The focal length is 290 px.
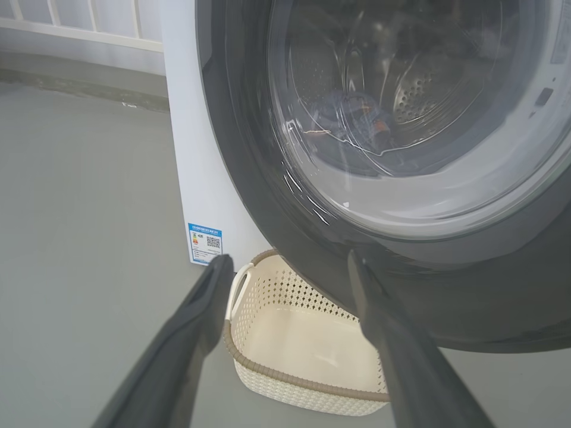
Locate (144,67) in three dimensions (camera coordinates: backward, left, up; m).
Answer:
(-1.066, 0.520, 0.540)

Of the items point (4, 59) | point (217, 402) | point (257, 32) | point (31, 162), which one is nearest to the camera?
point (257, 32)

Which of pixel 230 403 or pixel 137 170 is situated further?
pixel 137 170

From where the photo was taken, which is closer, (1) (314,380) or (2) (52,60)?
(1) (314,380)

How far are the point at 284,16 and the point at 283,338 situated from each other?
19.63 inches

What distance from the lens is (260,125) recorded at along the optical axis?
0.378 m

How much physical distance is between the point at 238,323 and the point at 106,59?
1134 mm

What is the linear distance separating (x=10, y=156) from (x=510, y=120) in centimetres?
116.6

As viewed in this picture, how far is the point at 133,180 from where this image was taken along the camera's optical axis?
819mm

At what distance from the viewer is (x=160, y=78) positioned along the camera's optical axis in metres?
1.069

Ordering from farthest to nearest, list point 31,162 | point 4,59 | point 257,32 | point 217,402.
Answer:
point 4,59
point 31,162
point 217,402
point 257,32

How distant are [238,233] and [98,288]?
0.957ft

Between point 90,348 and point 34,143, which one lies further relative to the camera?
point 34,143

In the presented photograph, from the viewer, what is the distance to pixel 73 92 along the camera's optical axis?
1099mm

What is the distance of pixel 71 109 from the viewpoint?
1.020m

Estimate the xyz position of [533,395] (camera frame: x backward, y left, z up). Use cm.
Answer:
(-47.9, -43.5, -32.0)

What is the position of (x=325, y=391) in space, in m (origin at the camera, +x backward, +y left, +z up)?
(-0.340, -0.047, -0.208)

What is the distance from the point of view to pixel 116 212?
727mm

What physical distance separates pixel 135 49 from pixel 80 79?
223 millimetres

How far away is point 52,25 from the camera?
97.3 cm

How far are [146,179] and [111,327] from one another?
1.451 feet

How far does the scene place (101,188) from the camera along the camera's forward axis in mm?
781

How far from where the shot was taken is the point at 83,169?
0.814 meters
